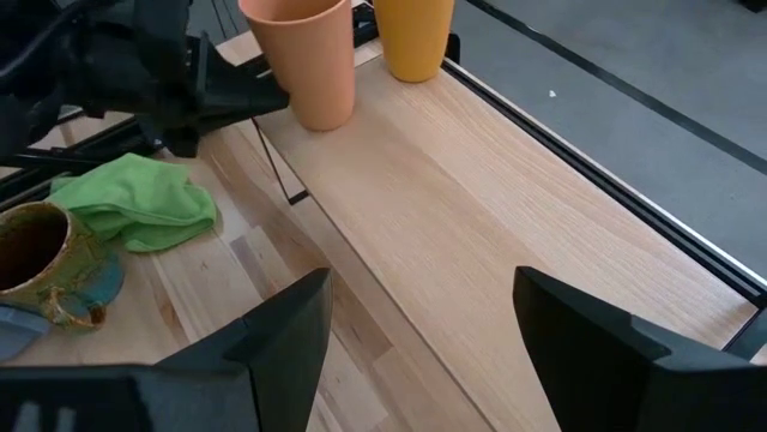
To tow the handle farther from the tan cup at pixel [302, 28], which way should the robot drag it, right or left?
A. right
B. left
Answer: B.
If the brown mug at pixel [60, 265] is towed to the left on screen, is it being pulled toward the tan cup?
A. yes
B. no
Answer: B.
Swinging the camera to the left, is the brown mug lost from view later or earlier than the middle of the current shot?
A. earlier
B. later
Answer: B.
To drag a selection box from the center of the handle to the center of the tan cup in top-origin pixel coordinates, would the y displacement be positive or negative?
A. negative
B. positive
Answer: A.
Rotate the picture 90 degrees anticlockwise: which edge, bottom or top, is the handle now closer to?
A. bottom
B. top
Answer: A.
